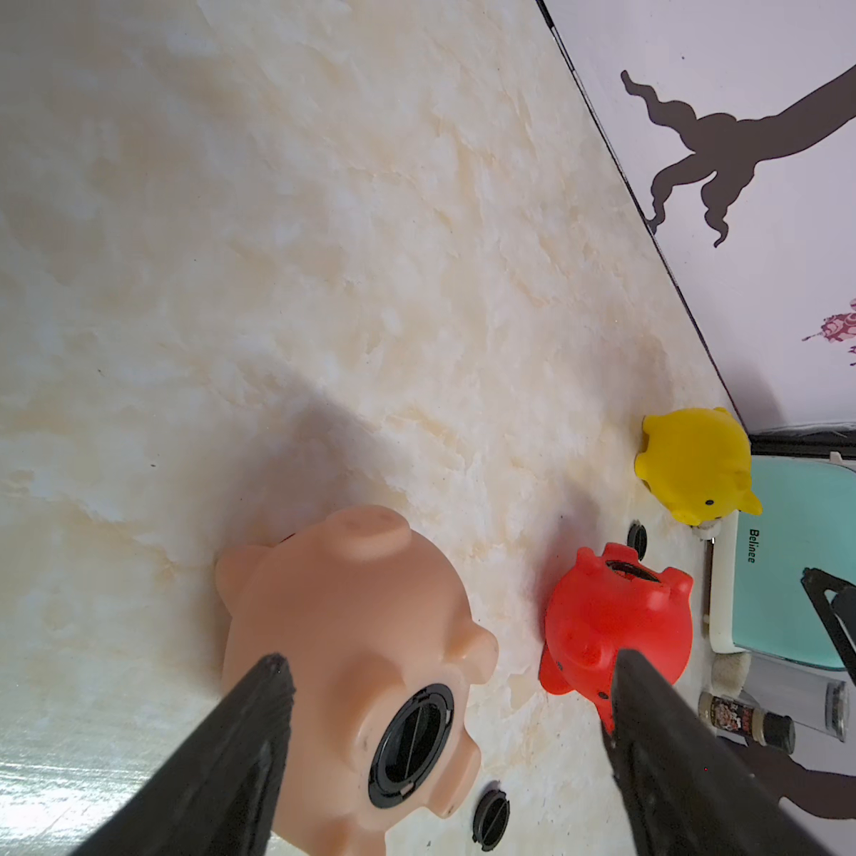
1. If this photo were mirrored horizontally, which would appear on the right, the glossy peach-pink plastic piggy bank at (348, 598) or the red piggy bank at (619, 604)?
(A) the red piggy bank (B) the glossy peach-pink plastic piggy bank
(B)
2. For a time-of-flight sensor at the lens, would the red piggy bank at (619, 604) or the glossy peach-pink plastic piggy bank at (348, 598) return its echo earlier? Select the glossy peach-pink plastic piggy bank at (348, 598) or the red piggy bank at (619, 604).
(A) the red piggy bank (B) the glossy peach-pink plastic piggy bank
(B)
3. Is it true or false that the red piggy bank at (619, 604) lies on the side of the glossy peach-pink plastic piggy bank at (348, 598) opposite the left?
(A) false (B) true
(B)
